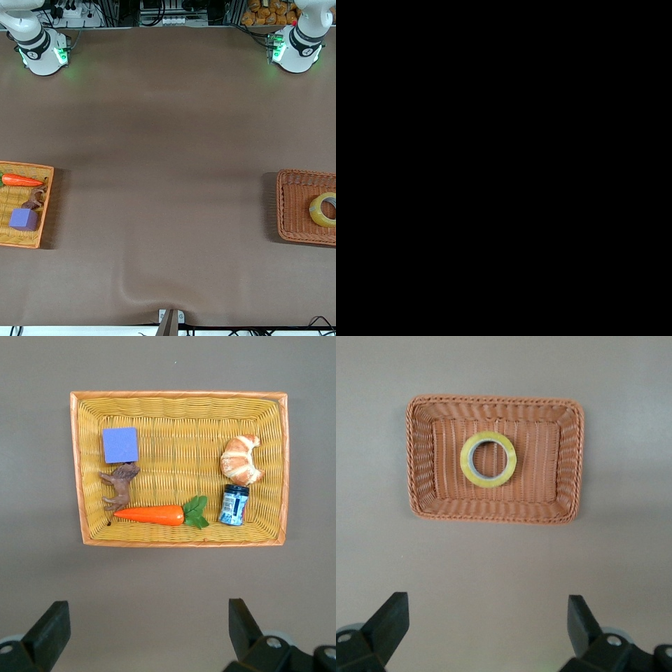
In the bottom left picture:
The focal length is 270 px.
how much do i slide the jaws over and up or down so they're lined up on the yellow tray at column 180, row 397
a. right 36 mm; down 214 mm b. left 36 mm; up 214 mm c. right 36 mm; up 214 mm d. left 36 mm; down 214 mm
c
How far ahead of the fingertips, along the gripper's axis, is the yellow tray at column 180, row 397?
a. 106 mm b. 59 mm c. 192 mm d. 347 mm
d
